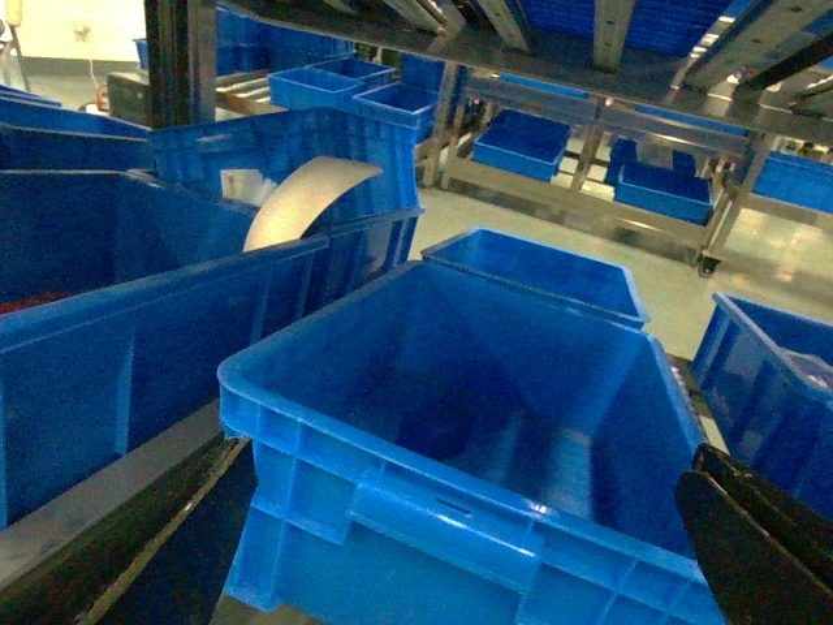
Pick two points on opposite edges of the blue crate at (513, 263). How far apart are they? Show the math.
Physical size ≈ 31.8 cm
Edge pixels: (443, 242), (641, 301)
Size in the image = √((641 - 443)² + (301 - 242)²) = 207 px
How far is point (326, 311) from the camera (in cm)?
44.4
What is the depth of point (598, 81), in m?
0.869
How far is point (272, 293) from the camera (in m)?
0.602
